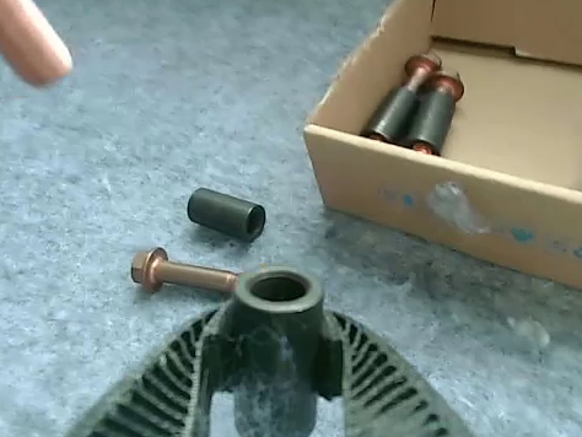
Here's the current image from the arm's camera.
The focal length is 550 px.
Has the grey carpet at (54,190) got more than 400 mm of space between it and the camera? no
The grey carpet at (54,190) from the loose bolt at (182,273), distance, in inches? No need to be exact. 5 in
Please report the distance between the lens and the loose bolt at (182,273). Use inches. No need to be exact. Maybe 10 in.
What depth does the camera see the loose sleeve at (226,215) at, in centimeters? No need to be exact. Approximately 26 cm.
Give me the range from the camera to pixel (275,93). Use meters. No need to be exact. It's roughly 0.33 m from the lens.
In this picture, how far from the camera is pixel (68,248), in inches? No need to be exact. Approximately 11 in.
